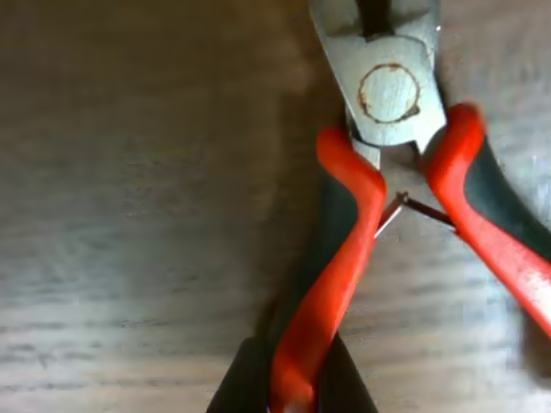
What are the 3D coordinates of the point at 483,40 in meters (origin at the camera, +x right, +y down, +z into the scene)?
(0.031, -0.025, 0.063)

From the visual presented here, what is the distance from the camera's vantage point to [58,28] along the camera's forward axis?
68 mm

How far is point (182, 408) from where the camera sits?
0.11 m

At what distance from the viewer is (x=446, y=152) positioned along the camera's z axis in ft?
0.20

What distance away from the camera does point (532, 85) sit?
66 mm

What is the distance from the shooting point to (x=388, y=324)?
0.09 metres

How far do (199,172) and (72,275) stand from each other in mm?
39

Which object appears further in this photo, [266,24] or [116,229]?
[116,229]

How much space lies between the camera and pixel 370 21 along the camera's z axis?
6.3 centimetres

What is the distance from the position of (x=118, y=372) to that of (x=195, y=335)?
2.5 centimetres

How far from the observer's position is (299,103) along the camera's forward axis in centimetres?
7.1

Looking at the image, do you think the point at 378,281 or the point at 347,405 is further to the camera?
the point at 378,281

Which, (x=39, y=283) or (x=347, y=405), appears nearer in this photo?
(x=347, y=405)

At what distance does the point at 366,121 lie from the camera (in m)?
0.06

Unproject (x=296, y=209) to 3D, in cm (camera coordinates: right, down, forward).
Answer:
(0.4, 0.1, 8.0)

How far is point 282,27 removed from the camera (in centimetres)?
6.5

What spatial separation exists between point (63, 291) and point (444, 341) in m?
0.08

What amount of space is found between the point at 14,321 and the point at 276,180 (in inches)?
2.86

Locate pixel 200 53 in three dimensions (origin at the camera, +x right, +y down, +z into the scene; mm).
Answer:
(-12, -24, 68)

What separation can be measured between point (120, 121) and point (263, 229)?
3.2cm

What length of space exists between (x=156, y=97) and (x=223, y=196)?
21 millimetres
